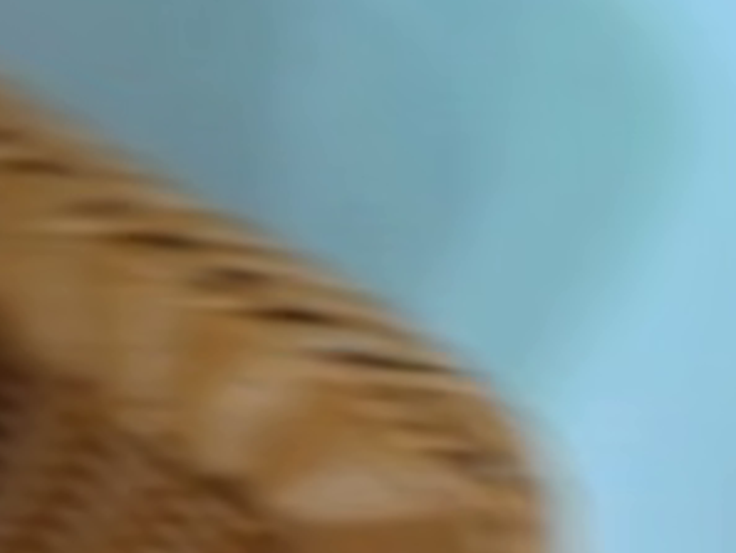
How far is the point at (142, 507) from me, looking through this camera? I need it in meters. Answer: Looks like 0.335 m.
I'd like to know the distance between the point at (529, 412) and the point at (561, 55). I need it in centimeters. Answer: About 8.1 cm, straight-line.
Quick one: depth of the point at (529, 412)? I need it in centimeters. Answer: Estimated at 33.9 cm.
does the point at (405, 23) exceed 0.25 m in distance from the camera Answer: yes
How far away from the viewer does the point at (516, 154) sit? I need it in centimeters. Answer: 34.0 cm or so.
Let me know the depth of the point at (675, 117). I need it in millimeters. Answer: About 341 mm from the camera.
